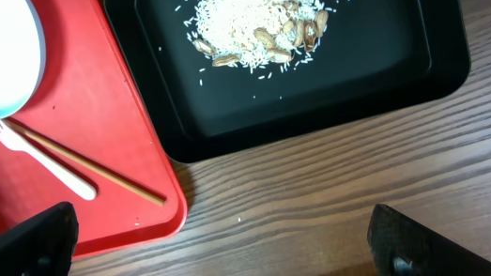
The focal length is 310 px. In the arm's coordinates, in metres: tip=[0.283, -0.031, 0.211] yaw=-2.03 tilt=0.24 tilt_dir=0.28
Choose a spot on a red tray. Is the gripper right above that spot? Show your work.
Red tray: pixel (113, 126)
Where the gripper would land: (260, 88)
Offset right in the image ≈ -0.165 m
Offset up in the image ≈ -0.052 m
Image right, in the arm's axes = (cos(yaw), sin(yaw)) = (cos(-2.03), sin(-2.03)) = (-0.443, -0.896)
Image up, in the arm's axes = (-sin(yaw), cos(yaw)) = (0.896, -0.443)
Move = offset right · image right + offset up · image up = -0.165 · (-0.443, -0.896) + (-0.052) · (0.896, -0.443) = (0.027, 0.171) m
New position = tip + move = (0.283, -0.031) + (0.027, 0.171) = (0.310, 0.140) m
Length of the move = √(0.027² + 0.171²) = 0.173 m
Lined up (within 0.02 m)? 0.173 ≥ 0.02, so no
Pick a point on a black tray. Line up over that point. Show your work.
Black tray: pixel (433, 50)
Where the gripper would land: (260, 88)
Offset right in the image ≈ 0.150 m
Offset up in the image ≈ 0.040 m
Image right, in the arm's axes = (cos(yaw), sin(yaw)) = (cos(-2.03), sin(-2.03)) = (-0.443, -0.896)
Image up, in the arm's axes = (-sin(yaw), cos(yaw)) = (0.896, -0.443)
Move = offset right · image right + offset up · image up = 0.150 · (-0.443, -0.896) + 0.040 · (0.896, -0.443) = (-0.031, -0.152) m
New position = tip + move = (0.283, -0.031) + (-0.031, -0.152) = (0.252, -0.183) m
Length of the move = √((-0.031)² + (-0.152)²) = 0.155 m
Already lined up (within 0.02 m)? 0.155 ≥ 0.02, so no
